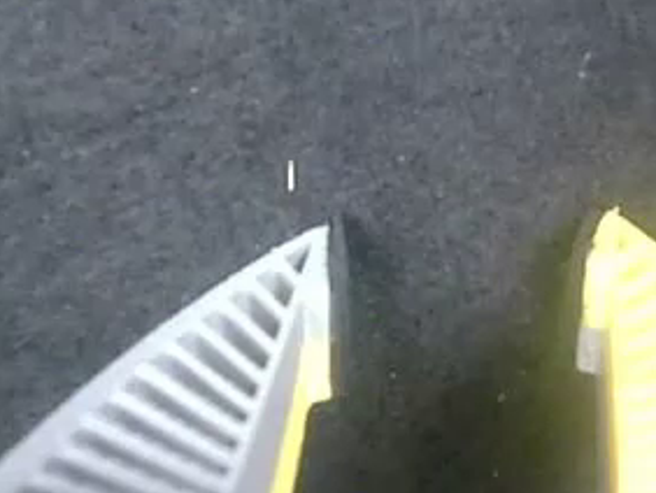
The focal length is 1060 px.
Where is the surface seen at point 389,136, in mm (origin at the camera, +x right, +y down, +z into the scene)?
(7, -13, 121)

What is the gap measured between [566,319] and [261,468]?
4.6 cm

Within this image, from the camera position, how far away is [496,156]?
0.12 meters

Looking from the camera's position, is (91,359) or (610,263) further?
(91,359)

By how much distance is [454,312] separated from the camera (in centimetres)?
12.9

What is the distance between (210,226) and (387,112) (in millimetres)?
24

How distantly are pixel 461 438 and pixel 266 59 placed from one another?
5.3 cm

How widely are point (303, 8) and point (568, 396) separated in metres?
0.06

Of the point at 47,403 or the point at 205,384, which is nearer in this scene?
the point at 205,384

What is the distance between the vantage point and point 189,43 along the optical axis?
0.12 m

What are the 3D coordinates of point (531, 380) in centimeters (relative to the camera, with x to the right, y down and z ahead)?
(2.5, 1.7, 13.2)

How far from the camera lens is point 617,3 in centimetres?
11.5

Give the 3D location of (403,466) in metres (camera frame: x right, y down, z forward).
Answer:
(0.010, 0.027, 0.136)

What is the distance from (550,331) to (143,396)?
5.2 cm

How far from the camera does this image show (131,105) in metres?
0.12

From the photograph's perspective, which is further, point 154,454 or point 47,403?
point 47,403

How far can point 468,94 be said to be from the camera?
0.391 feet

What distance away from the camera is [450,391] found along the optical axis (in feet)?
0.44

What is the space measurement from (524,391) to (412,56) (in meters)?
0.04

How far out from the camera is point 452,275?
12.7 cm

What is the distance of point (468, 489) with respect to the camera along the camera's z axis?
138 mm
